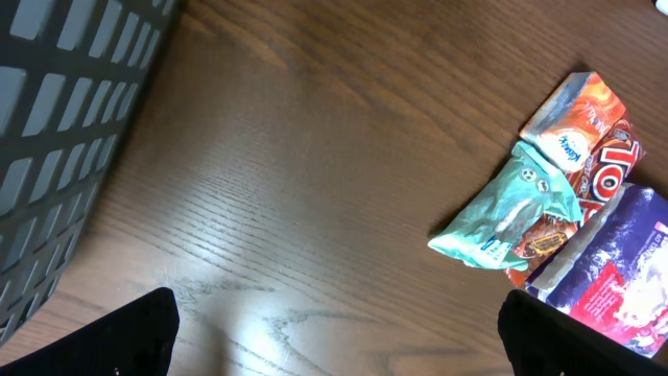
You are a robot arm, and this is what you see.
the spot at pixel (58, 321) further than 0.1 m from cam yes
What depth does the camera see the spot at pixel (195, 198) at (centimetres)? Looks like 28.4 cm.
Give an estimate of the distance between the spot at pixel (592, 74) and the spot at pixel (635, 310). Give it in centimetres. I'd say 20.5 cm.
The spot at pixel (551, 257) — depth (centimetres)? The depth is 31.7 cm.
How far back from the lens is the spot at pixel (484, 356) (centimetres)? Looks like 35.6 cm.
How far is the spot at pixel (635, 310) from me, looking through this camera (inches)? Approximately 11.4 in.
